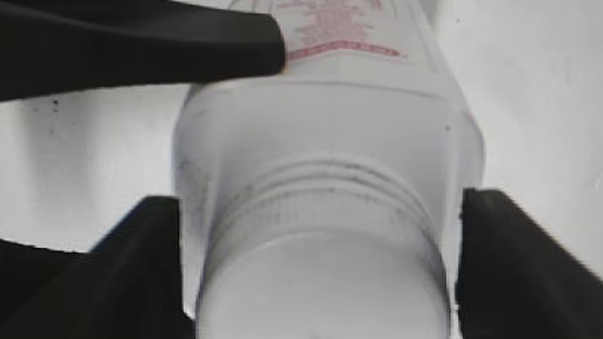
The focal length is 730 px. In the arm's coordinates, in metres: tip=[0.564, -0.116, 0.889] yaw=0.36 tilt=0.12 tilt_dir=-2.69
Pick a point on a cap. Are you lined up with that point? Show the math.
Cap: at (323, 323)
Where the gripper would land: (322, 248)
Offset right in the picture ≈ 0.002 m
Offset up in the picture ≈ -0.001 m
Picture right, in the arm's axes = (cos(yaw), sin(yaw)) = (cos(0.36), sin(0.36)) = (0.936, 0.352)
Picture up, in the arm's axes = (-sin(yaw), cos(yaw)) = (-0.352, 0.936)
Move = offset right * picture right + offset up * picture up = 0.002 * (0.936, 0.352) + (-0.001) * (-0.352, 0.936) = (0.002, 0.000) m
New position = tip + move = (0.564, -0.116) + (0.002, 0.000) = (0.566, -0.116) m
Length of the move = sqrt(0.002^2 + 0.000^2) = 0.002 m
Lined up (within 0.02 m)? 0.002 < 0.02, so yes
